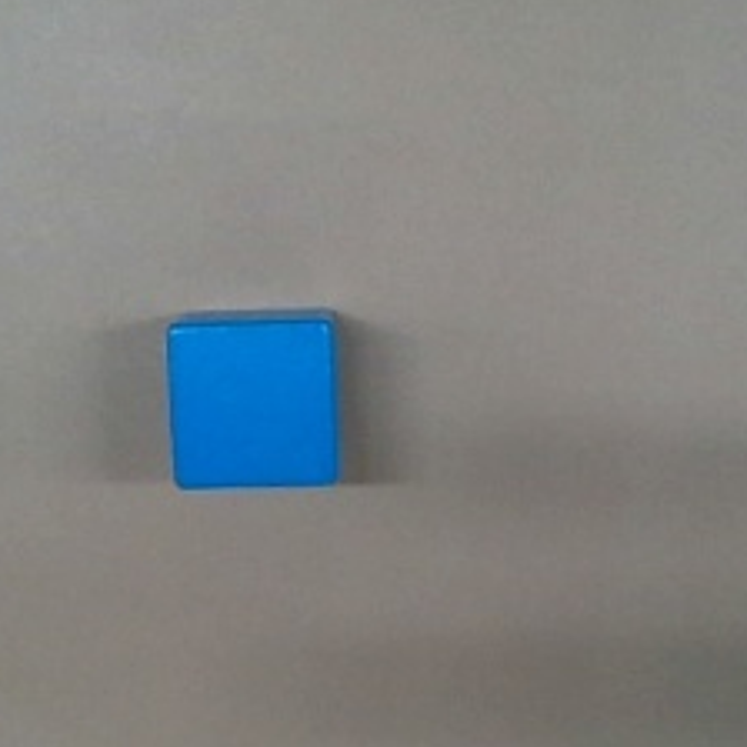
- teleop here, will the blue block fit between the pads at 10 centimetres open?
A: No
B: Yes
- B: Yes
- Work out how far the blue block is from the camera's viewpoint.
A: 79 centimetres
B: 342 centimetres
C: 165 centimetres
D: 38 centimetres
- D: 38 centimetres
